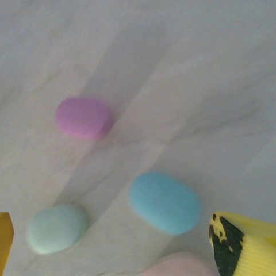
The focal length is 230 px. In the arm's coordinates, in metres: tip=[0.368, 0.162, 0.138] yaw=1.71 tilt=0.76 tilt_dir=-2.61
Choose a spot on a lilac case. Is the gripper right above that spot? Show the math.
Lilac case: pixel (82, 118)
Spot straight below the gripper: (152, 207)
Gap right in the picture ≈ -0.065 m
Gap up in the picture ≈ 0.085 m
Picture right, in the arm's axes = (cos(yaw), sin(yaw)) = (cos(1.71), sin(1.71)) = (-0.139, 0.990)
Picture up, in the arm's axes = (-sin(yaw), cos(yaw)) = (-0.990, -0.139)
Move = gap right * picture right + gap up * picture up = -0.065 * (-0.139, 0.990) + 0.085 * (-0.990, -0.139) = (-0.075, -0.076) m
Target = tip + move = (0.368, 0.162) + (-0.075, -0.076) = (0.293, 0.086) m
Distance to move = sqrt((-0.075)^2 + (-0.076)^2) = 0.107 m
Lined up (within 0.02 m)? 0.107 >= 0.02, so no
